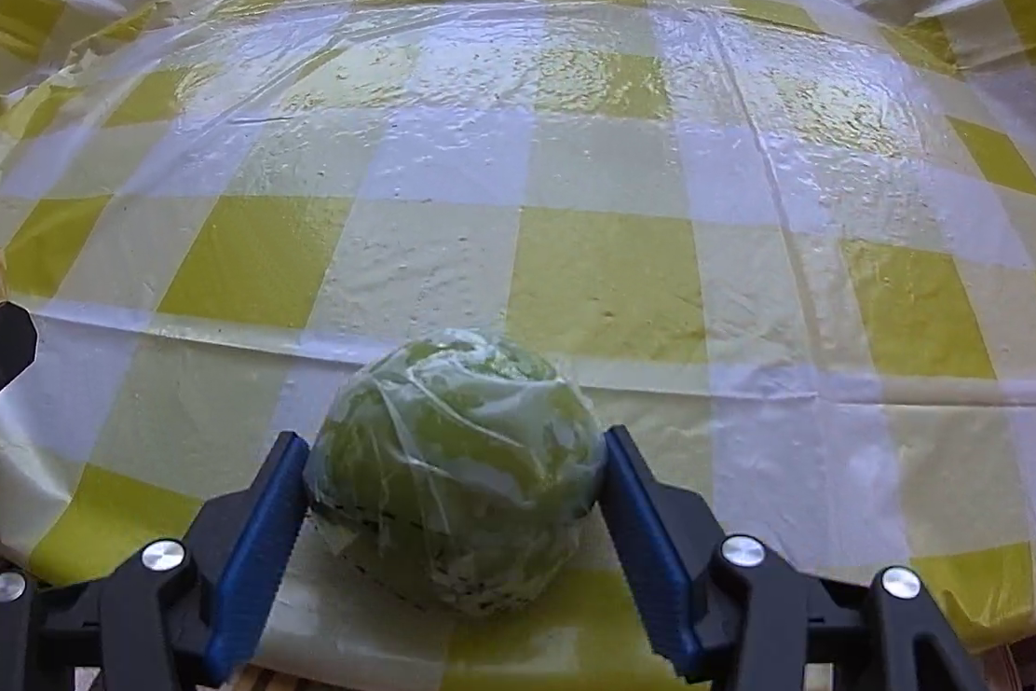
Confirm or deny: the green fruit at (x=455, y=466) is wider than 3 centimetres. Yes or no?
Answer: yes
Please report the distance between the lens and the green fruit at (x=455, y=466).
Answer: 9.3 centimetres
